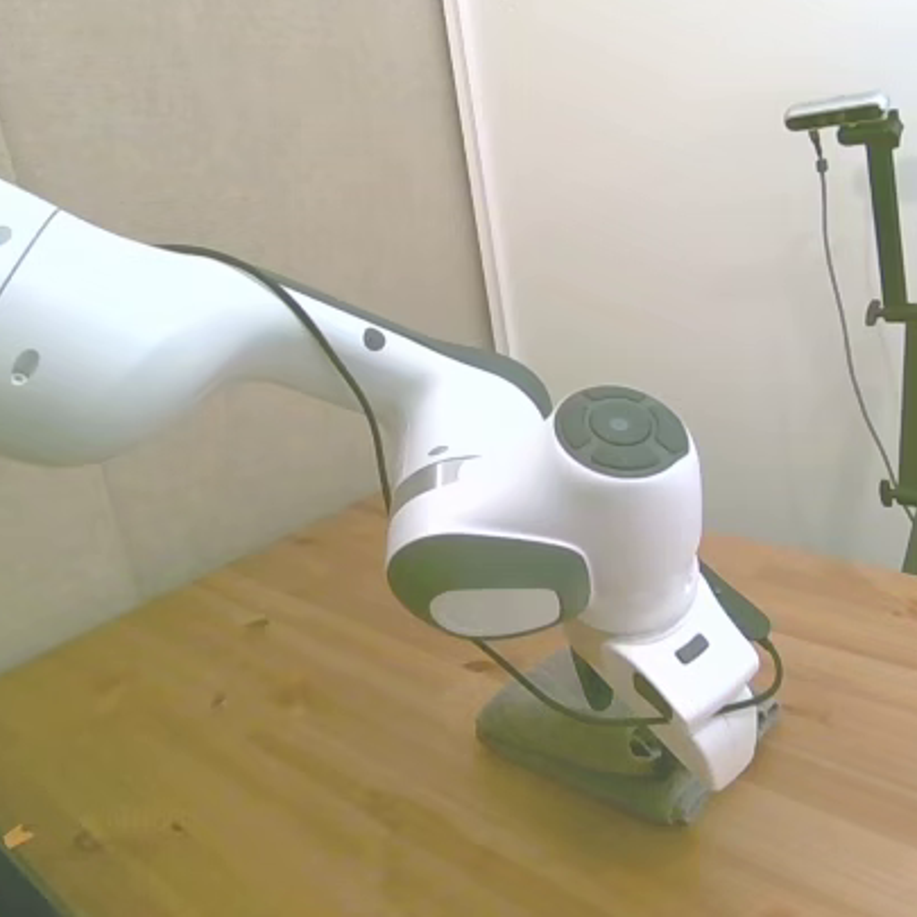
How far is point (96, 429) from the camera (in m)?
0.377
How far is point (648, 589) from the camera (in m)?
0.491
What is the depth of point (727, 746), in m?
0.524
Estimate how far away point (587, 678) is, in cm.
67.9
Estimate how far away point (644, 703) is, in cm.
58.2
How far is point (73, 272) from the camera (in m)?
0.365
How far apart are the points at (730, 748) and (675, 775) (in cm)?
11.2
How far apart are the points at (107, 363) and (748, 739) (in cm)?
41.2
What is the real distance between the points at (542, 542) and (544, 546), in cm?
0.3
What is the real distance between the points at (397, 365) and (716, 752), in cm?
29.4
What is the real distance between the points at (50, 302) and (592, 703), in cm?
50.4
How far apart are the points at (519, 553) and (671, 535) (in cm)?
8.0
